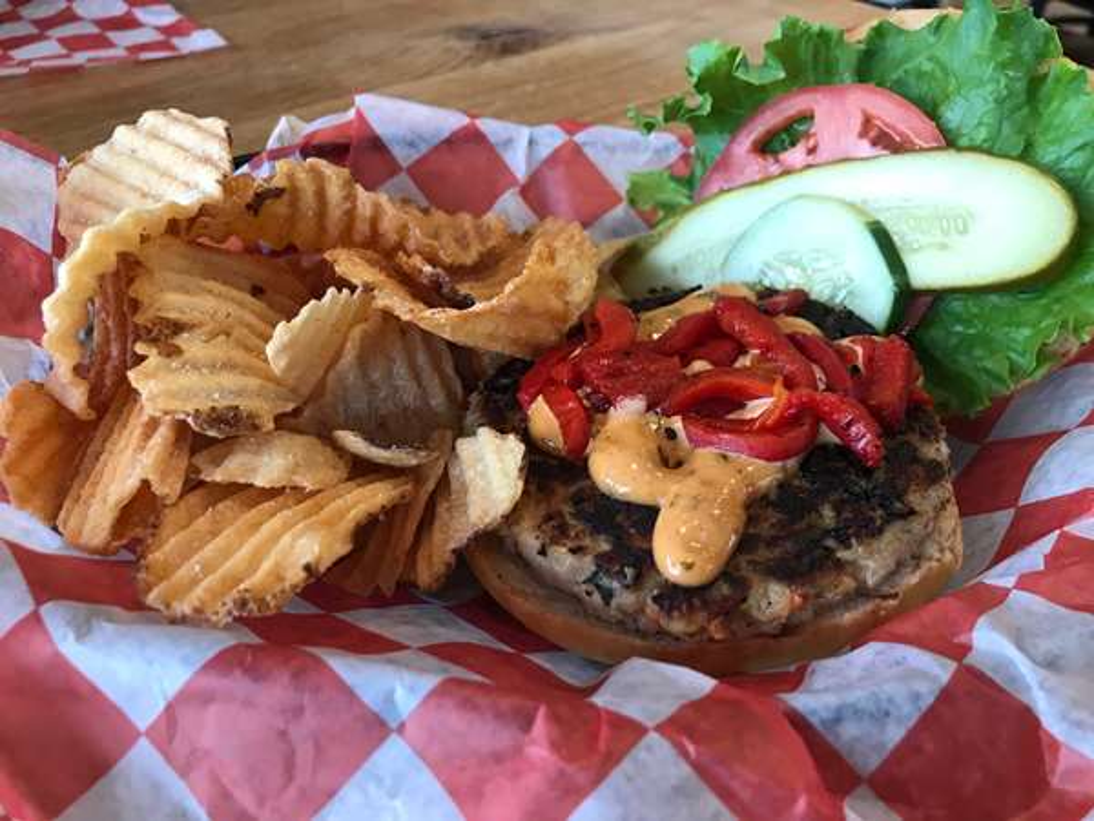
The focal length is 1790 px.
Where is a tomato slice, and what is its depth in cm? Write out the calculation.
Pixel: (826, 137)
Edges: (706, 174), (921, 112)
Apparent span = √((921 - 706)² + (174 - 112)²) = 224 px
Actual span ≈ 6.5 cm
Depth = focal length × actual span / apparent span = 1790 × 6.5 / 224 = 51.9 cm
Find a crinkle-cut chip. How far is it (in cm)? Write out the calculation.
Pixel: (343, 218)
Edges: (205, 207), (511, 236)
Apparent span = √((511 - 205)² + (236 - 207)²) = 307 px
Actual span ≈ 7.8 cm
Depth = focal length × actual span / apparent span = 1790 × 7.8 / 307 = 45.5 cm
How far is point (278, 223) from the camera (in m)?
0.45
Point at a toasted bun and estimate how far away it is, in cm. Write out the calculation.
Pixel: (708, 654)
Edges: (507, 610), (945, 584)
Apparent span = √((945 - 507)² + (610 - 584)²) = 439 px
Actual span ≈ 10.0 cm
Depth = focal length × actual span / apparent span = 1790 × 10.0 / 439 = 40.8 cm
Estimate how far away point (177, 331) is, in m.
0.41
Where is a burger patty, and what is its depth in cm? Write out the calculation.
Pixel: (777, 542)
Edges: (500, 535), (956, 546)
Apparent span = √((956 - 500)² + (546 - 535)²) = 456 px
Actual span ≈ 10.3 cm
Depth = focal length × actual span / apparent span = 1790 × 10.3 / 456 = 40.4 cm
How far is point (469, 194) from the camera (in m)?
0.57
